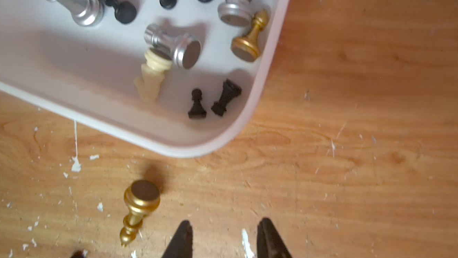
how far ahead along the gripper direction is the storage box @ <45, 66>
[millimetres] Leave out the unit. 160
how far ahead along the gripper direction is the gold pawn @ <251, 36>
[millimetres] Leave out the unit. 123
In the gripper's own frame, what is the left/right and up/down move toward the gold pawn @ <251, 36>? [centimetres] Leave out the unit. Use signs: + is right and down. [+2, -5]
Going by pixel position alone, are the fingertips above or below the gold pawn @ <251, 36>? below
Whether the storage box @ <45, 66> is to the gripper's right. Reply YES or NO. NO
